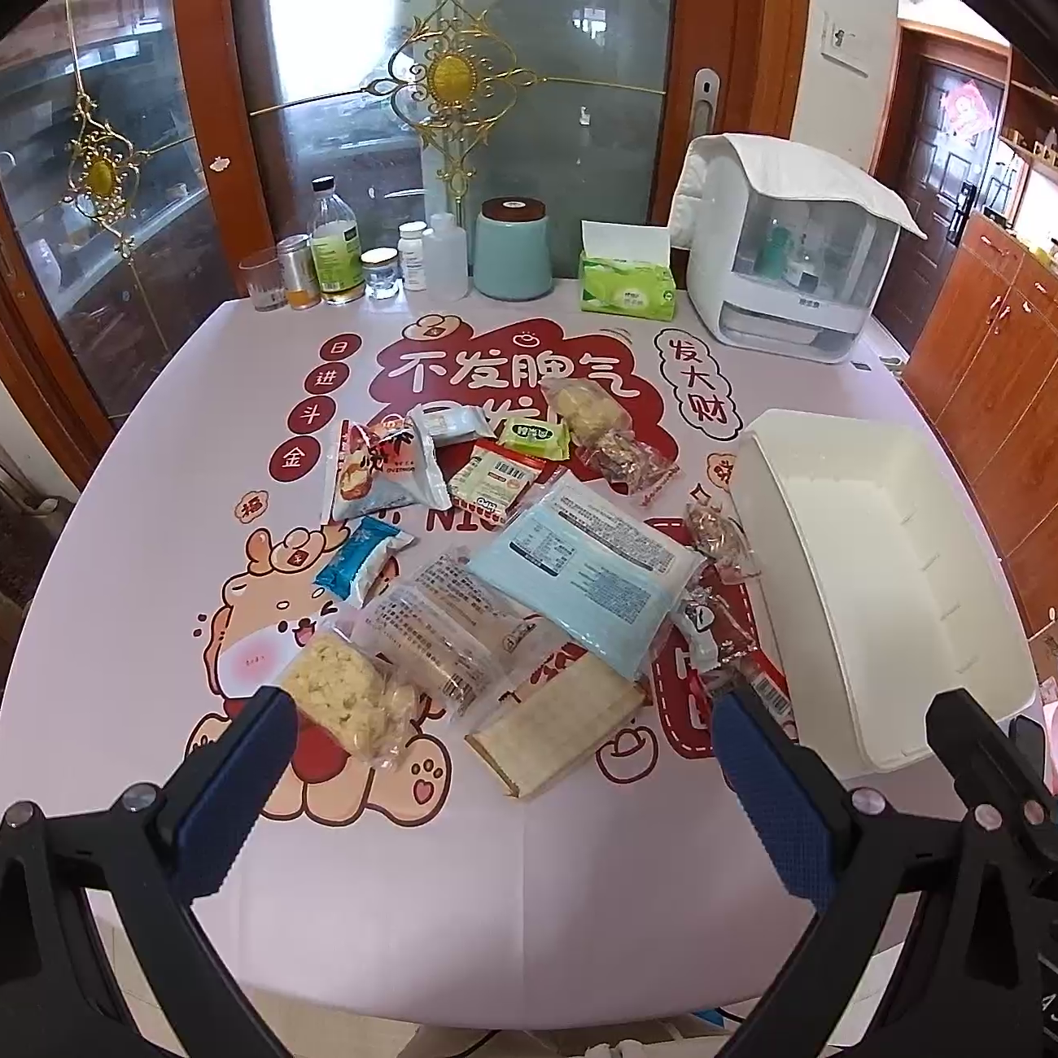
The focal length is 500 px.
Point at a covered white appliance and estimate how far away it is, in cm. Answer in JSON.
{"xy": [787, 252], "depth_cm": 46.4}
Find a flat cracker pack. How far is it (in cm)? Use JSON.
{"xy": [559, 724], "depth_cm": 31.5}
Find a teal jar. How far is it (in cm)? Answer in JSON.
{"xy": [511, 248], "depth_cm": 56.9}
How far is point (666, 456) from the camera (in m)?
0.467
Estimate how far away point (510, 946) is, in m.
0.244
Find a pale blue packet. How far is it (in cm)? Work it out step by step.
Pixel: (583, 570)
Edge pixels: (510, 522), (667, 619)
Apparent size = sqrt((667 - 510)^2 + (619 - 522)^2) = 185 px
Physical size: about 13.9 cm
Depth = focal length * physical size / apparent size = 500 * 13.9 / 185 = 37.6 cm
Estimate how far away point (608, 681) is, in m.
0.330
